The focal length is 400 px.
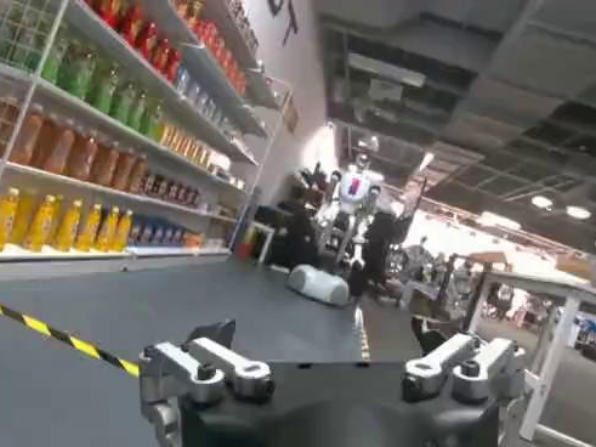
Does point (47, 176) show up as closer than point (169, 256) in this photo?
Yes

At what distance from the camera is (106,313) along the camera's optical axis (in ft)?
5.233

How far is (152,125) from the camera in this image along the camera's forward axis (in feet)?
7.161

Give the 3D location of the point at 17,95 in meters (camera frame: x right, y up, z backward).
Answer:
(-1.034, 0.471, -1.505)

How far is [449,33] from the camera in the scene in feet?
15.881

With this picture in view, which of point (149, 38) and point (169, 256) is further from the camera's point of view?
point (169, 256)

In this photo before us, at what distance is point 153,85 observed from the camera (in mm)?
2157

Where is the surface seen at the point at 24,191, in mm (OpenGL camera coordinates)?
(-1088, 127, -1619)

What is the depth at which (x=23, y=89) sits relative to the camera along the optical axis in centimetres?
148.3

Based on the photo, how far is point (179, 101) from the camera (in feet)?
7.749

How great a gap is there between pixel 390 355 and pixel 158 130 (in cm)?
208.5

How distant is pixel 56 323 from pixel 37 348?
223mm

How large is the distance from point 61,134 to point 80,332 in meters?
0.826

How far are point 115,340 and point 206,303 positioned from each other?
3.300 feet

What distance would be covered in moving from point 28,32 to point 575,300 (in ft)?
8.366

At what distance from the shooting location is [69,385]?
100.4 cm

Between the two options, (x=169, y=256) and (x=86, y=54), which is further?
(x=169, y=256)

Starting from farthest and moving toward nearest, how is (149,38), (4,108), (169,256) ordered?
(169,256) → (149,38) → (4,108)

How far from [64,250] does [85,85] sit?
2.419 feet

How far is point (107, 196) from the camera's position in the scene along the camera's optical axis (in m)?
2.115

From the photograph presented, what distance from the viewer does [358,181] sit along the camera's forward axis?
392.7 cm

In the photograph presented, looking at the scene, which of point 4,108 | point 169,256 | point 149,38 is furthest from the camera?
point 169,256

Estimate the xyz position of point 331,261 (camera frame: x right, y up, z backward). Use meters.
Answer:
(0.379, -0.424, -4.440)
